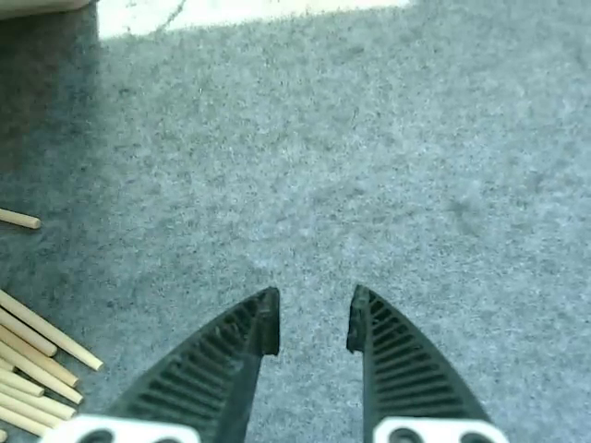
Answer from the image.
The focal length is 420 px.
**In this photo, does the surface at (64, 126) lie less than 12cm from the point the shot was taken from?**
No.

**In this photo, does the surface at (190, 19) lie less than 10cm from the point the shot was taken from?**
No.

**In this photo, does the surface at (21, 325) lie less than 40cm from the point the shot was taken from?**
Yes.

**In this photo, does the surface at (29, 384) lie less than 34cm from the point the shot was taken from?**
Yes.

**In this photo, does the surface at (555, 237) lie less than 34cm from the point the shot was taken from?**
Yes.

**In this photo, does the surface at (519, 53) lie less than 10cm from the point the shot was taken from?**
No.

